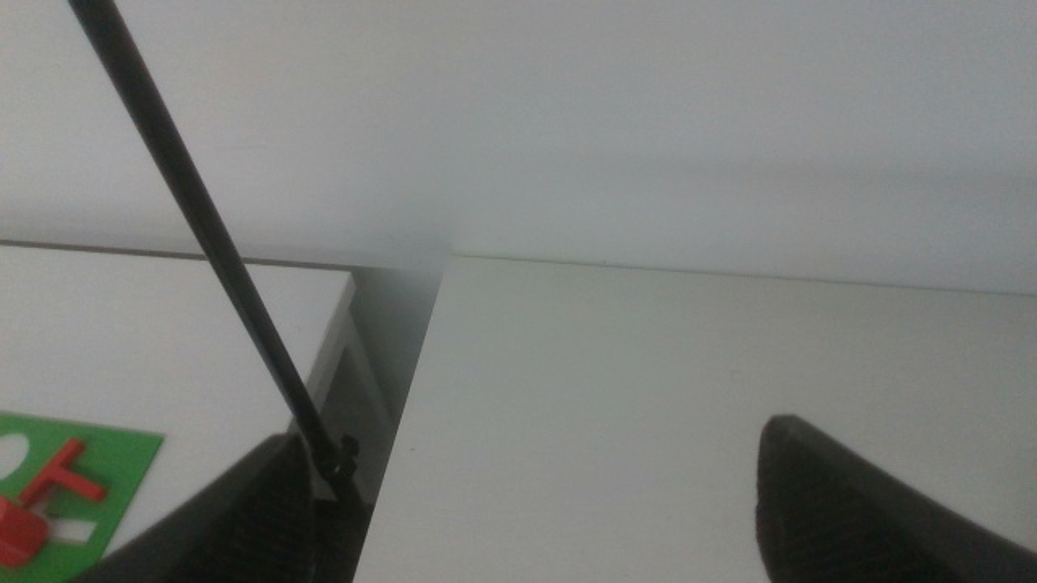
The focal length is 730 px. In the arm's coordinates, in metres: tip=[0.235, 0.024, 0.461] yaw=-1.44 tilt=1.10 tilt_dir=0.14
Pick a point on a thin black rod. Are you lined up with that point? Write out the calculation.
Thin black rod: at (213, 243)
Spot straight below the gripper: below the image
Offset right in the image ≈ -0.187 m
Offset up in the image ≈ 0.256 m
Image right, in the arm's axes = (cos(yaw), sin(yaw)) = (cos(-1.44), sin(-1.44)) = (0.130, -0.991)
Image up, in the arm's axes = (-sin(yaw), cos(yaw)) = (0.991, 0.130)
Move = offset right × image right + offset up × image up = -0.187 × (0.130, -0.991) + 0.256 × (0.991, 0.130) = (0.229, 0.219) m
New position = tip + move = (0.235, 0.024) + (0.229, 0.219) = (0.464, 0.243) m
Distance to move = √(0.229² + 0.219²) = 0.317 m
Lined up (within 0.02 m)? 0.317 ≥ 0.02, so no
